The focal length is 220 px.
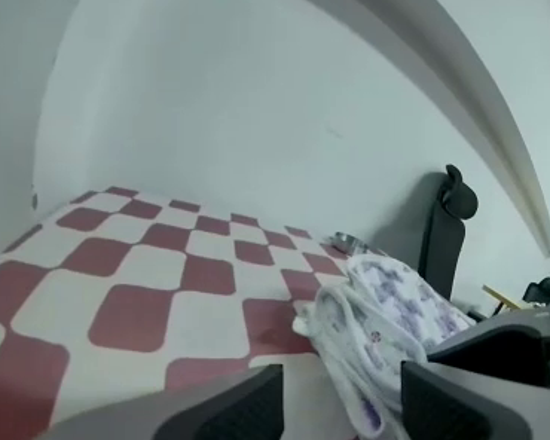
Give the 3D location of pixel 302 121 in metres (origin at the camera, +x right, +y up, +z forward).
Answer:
(0.062, 0.261, 0.581)

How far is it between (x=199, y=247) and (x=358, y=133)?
1.766 feet

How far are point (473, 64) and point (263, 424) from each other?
963mm

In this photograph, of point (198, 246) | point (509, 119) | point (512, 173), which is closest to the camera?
point (198, 246)

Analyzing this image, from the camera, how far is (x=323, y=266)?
42.3 cm

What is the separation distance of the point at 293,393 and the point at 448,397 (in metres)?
0.147

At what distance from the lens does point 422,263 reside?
60.2 cm

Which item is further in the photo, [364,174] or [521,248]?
[521,248]

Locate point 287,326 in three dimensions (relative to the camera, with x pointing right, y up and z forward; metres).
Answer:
(0.010, -0.116, 0.233)

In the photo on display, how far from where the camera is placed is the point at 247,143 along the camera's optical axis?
1.869 ft

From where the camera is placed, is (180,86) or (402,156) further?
(402,156)

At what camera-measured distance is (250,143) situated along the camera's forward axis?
0.571m

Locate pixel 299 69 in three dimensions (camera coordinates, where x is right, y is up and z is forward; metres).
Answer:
(0.042, 0.384, 0.534)

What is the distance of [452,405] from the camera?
0.038 metres

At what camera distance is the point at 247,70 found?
1.683 ft

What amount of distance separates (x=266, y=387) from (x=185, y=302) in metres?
0.181

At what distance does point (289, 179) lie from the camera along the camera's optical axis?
0.623m

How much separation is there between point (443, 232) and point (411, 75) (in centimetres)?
56.9

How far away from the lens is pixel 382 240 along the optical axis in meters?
0.777

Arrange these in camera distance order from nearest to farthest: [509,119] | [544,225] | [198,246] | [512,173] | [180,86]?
1. [198,246]
2. [180,86]
3. [509,119]
4. [512,173]
5. [544,225]

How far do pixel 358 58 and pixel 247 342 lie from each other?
0.714 meters

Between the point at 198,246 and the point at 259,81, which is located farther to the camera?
the point at 259,81

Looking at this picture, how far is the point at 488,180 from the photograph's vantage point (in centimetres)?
83.5
